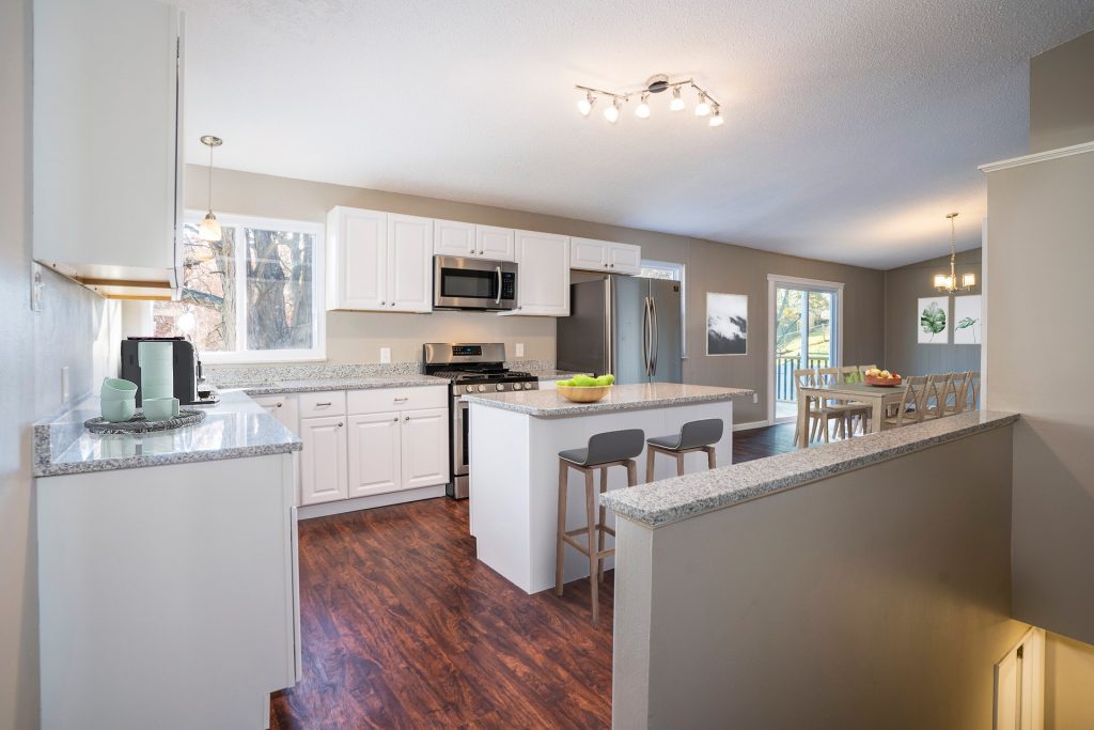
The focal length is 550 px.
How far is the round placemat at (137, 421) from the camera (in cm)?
180.4
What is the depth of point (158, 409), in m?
1.936
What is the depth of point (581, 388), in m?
2.658
